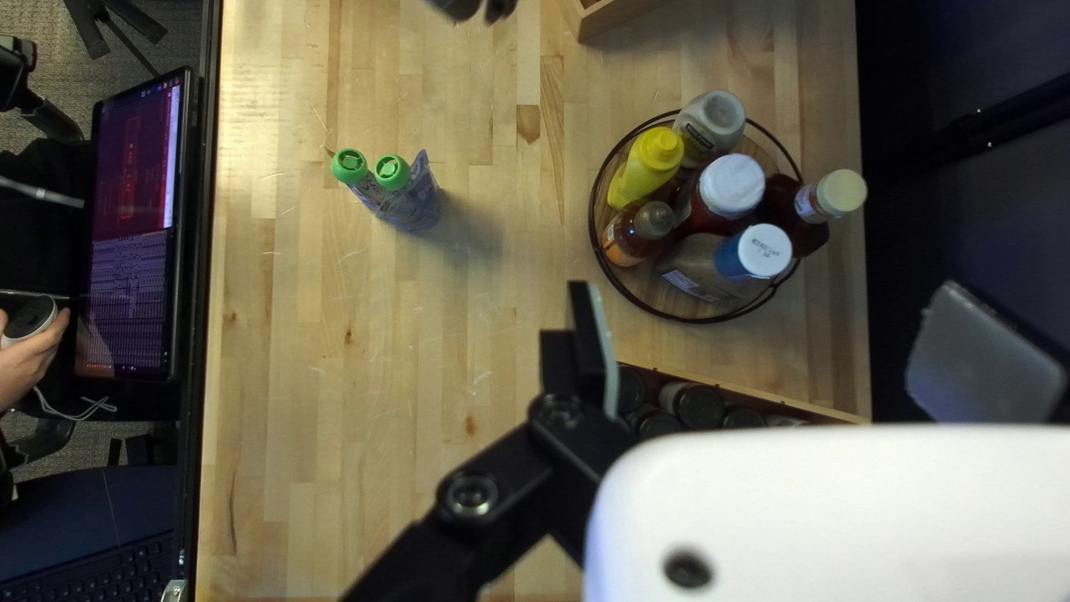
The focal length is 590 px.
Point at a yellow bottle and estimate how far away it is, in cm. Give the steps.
Pixel: (655, 153)
Edges: (627, 159), (665, 182)
Apparent size = √((665 − 627)² + (182 − 159)²) = 44 px
Physical size ≈ 4.1 cm
Distance from the camera = focal length × physical size ÷ apparent size = 590 × 4.1 ÷ 44 = 55.0 cm
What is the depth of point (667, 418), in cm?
63.5
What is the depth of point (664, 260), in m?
0.604
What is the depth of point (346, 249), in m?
0.683
